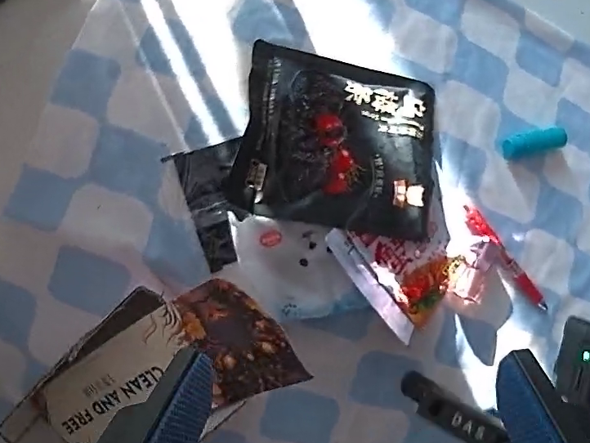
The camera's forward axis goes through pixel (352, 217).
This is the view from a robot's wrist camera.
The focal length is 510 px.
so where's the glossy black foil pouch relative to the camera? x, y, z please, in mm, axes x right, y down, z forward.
(-9, -59, 361)
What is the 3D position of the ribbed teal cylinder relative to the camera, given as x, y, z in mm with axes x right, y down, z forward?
(163, -74, 429)
